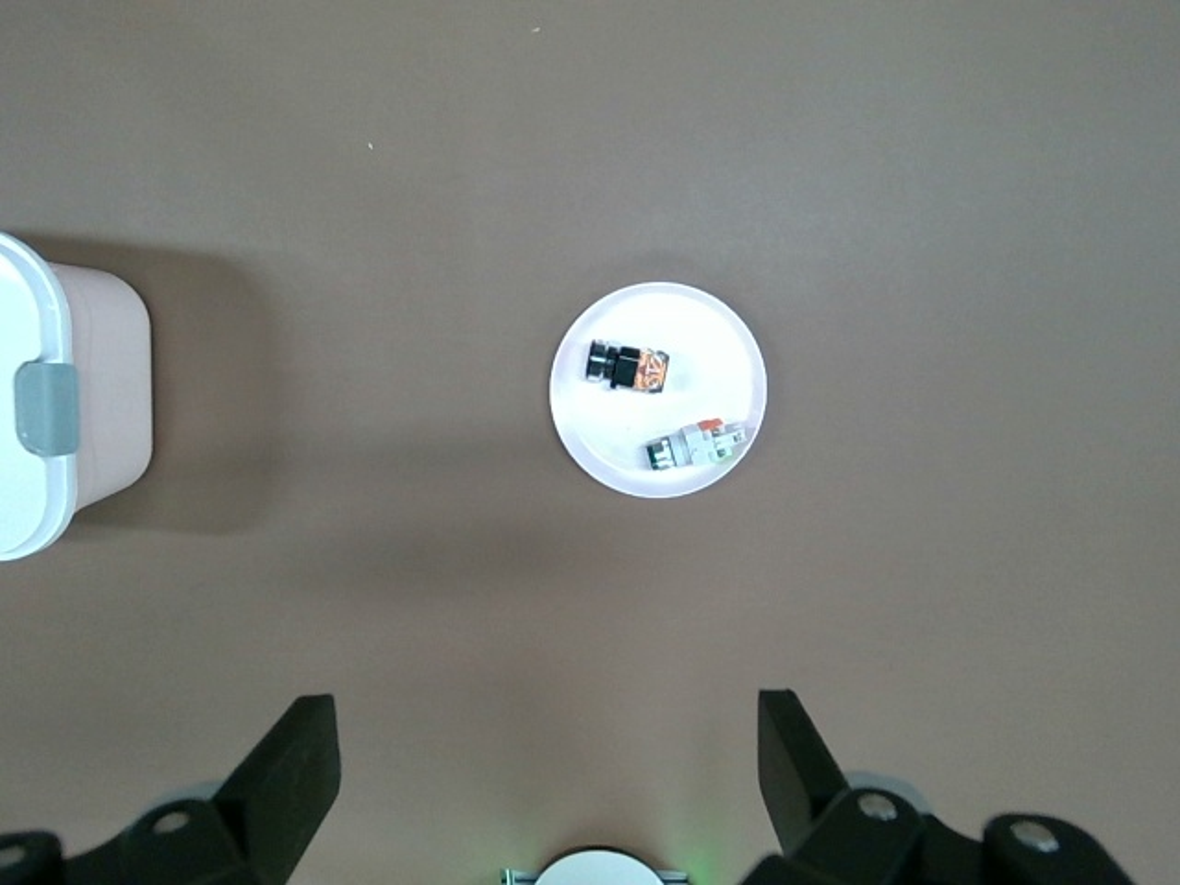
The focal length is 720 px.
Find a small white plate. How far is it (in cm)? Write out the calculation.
Location: (609, 424)
Endpoints: (582, 466), (735, 313)
Size in pixels = √((735 − 582)² + (466 − 313)²) = 216 px
True size ≈ 18.6 cm
Depth = focal length × true size / size in pixels = 720 × 18.6 / 216 = 62.0 cm
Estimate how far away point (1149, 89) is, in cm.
56.9
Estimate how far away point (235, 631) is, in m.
0.69
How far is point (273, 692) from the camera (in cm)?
69.7
